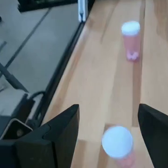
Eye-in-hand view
the pink medicine bottle located at (x=117, y=141) in-plane gripper correction:
1 centimetre right, 4 centimetres down
